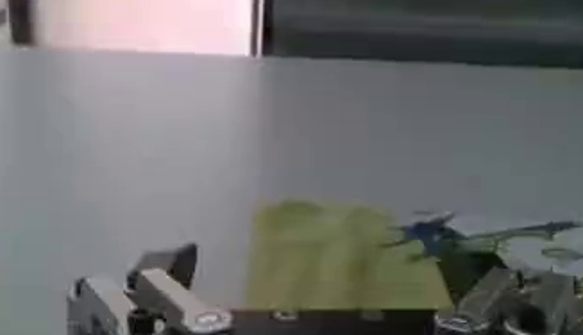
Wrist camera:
Give an estimate of the distance between pixel (240,162) and pixel (106,269). I need it in cm. Tell me briefly.
=> Pixel (106,269) lies at a distance from pixel (240,162) of about 13.1 cm.
Of pixel (388,185) and pixel (131,0), which has the smaller depth? Tell me briefly.
=> Weighing pixel (388,185) against pixel (131,0) for camera distance, the nearer is pixel (388,185).
In this picture, how far from the camera is pixel (492,113)? I need it in cm. Tell me briefly.
=> The z-distance from the camera to pixel (492,113) is 50.0 cm.
